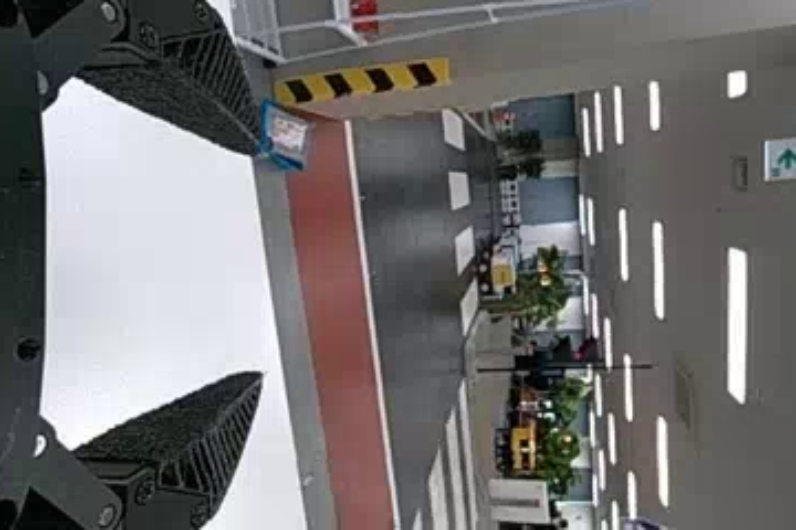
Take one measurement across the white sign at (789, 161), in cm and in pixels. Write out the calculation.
Physical span ≈ 20.6 cm
Endpoints: (789, 140), (789, 177)
Span in the image = 177 - 140 = 37 px
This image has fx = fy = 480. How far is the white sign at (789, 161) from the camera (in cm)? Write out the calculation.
Depth = focal length · physical span / span in the image = 480 · 20.6 / 37 = 267.2 cm
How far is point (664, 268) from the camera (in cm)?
593.3
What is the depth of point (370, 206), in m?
3.371
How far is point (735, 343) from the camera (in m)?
3.864
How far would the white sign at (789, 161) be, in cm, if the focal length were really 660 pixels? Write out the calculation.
Depth = focal length · physical span / span in the image = 660 · 20.6 / 37 = 367.5 cm
